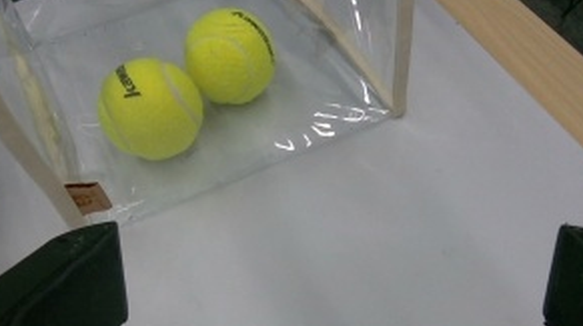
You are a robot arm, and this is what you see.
Suppose the image is mirrored so that its left and right trade places. Is the tennis ball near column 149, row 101 then on the right or left side?
right
The tennis ball would end up on which side, right or left, if the picture were turned through 360°?
left
